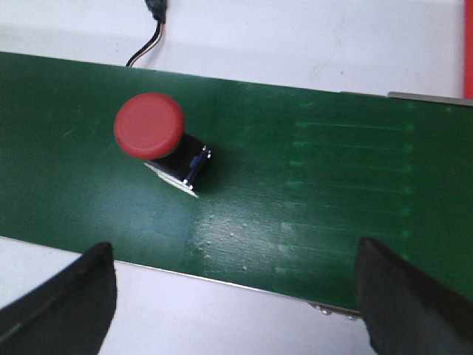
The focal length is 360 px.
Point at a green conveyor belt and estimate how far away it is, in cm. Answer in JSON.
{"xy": [312, 171], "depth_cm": 25.2}
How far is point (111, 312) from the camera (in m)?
0.109
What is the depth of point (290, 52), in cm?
35.8
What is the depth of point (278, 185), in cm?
25.2
